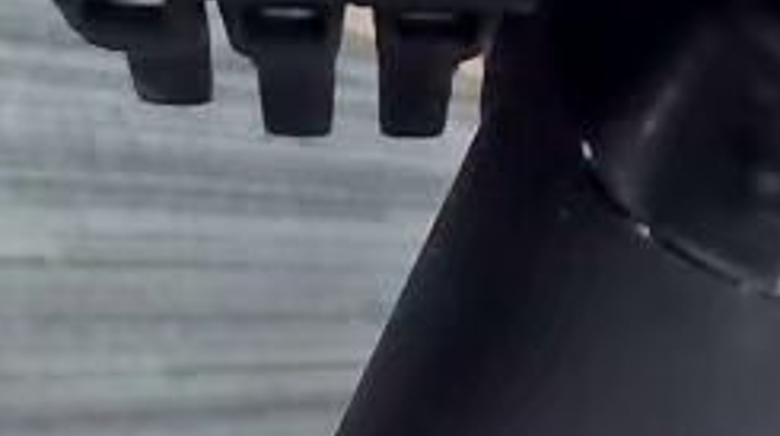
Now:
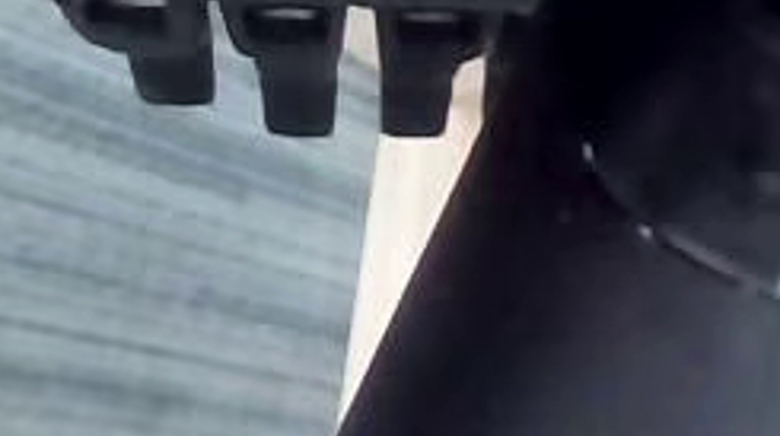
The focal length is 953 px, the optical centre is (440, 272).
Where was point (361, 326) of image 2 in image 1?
hidden
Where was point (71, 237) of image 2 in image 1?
[255, 288]
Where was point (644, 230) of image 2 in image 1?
on the gripper
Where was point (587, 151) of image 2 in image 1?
on the gripper
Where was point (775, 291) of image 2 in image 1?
on the gripper
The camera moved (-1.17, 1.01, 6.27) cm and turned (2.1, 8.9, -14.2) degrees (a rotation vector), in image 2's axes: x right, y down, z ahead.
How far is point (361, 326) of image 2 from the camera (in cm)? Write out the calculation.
Match in image 1: hidden, so can't triangulate
Depth by eye ~ 62.8 cm
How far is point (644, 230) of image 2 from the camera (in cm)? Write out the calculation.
Match in image 1: it moves with the camera, so can't triangulate
Depth by eye ~ 4.8 cm
